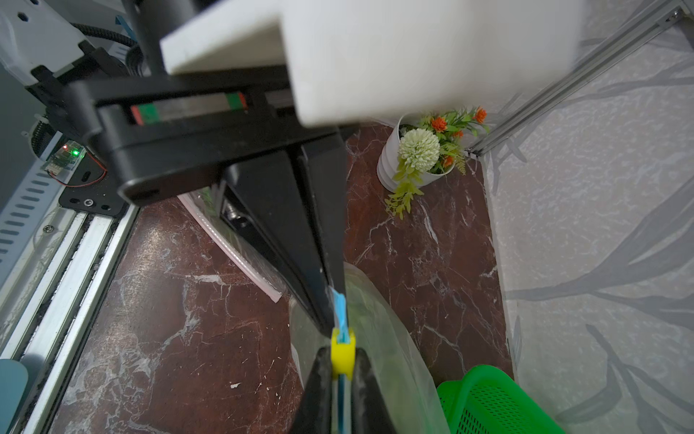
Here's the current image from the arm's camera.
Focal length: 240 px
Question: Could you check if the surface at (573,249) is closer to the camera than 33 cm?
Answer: No

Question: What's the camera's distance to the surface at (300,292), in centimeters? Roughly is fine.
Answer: Maybe 10 cm.

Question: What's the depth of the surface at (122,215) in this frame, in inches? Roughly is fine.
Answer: 14 in or so.

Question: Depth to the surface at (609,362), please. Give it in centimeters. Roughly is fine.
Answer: About 40 cm.

